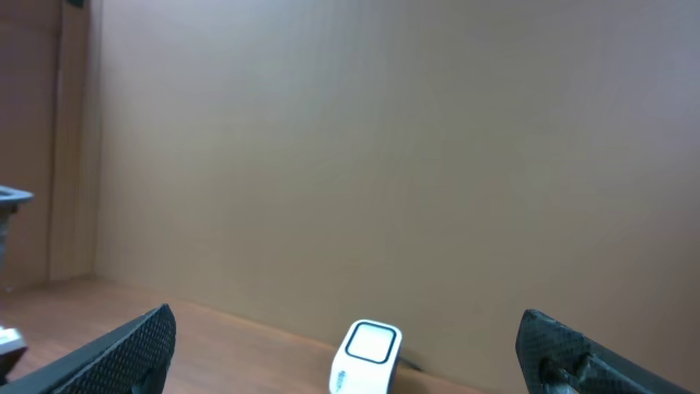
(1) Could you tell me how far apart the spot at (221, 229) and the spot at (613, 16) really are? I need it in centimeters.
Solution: 81.8 centimeters.
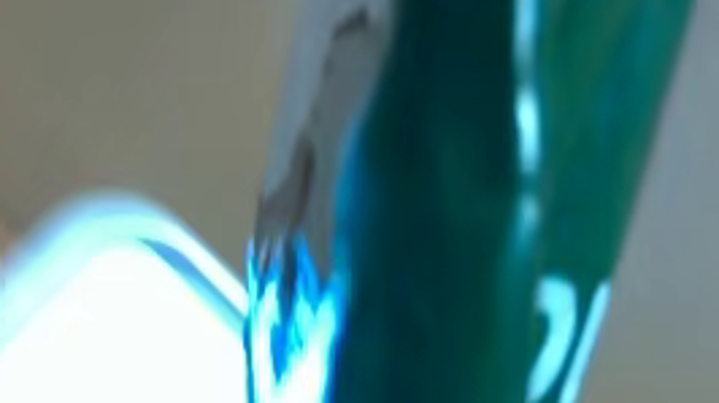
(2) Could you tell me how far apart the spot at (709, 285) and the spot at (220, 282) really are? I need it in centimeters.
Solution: 13.3 centimeters.
